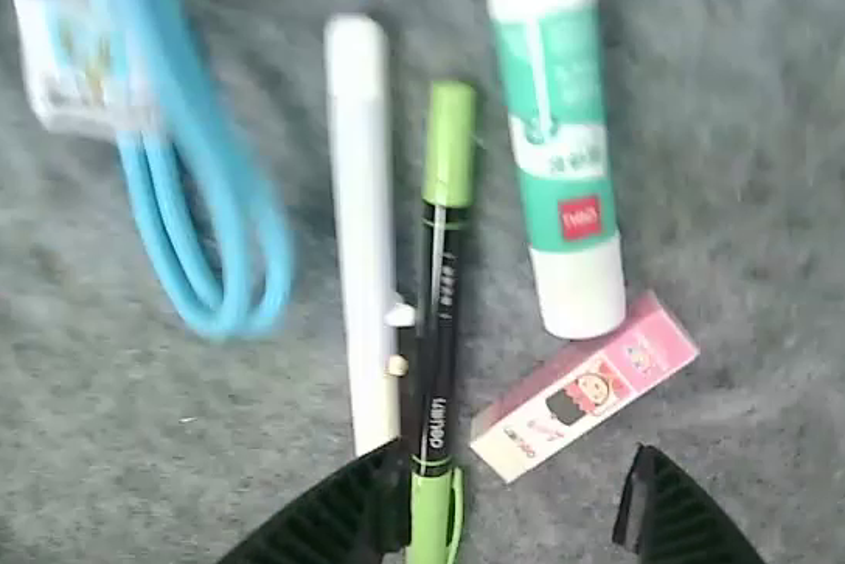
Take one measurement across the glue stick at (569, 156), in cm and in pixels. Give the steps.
Actual size ≈ 1.9 cm
Edges: (515, 162), (608, 153)
Size in pixels = √((608 - 515)² + (162 - 153)²) = 93 px
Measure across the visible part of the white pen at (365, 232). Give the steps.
Actual size ≈ 1.3 cm
Edges: (337, 235), (394, 230)
Size in pixels = √((394 - 337)² + (235 - 230)²) = 57 px
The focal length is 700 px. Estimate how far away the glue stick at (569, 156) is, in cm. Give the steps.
Distance from the camera = focal length · actual size / size in pixels = 700 · 1.9 / 93 = 14.3 cm
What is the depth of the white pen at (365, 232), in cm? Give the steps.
Distance from the camera = focal length · actual size / size in pixels = 700 · 1.3 / 57 = 16.0 cm
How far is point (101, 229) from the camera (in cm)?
17.1
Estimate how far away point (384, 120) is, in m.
0.15
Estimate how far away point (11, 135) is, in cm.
16.1
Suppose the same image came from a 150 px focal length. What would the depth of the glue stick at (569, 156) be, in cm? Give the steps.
Distance from the camera = focal length · actual size / size in pixels = 150 · 1.9 / 93 = 3.1 cm
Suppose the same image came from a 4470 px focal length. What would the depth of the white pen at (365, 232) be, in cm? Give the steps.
Distance from the camera = focal length · actual size / size in pixels = 4470 · 1.3 / 57 = 101.9 cm
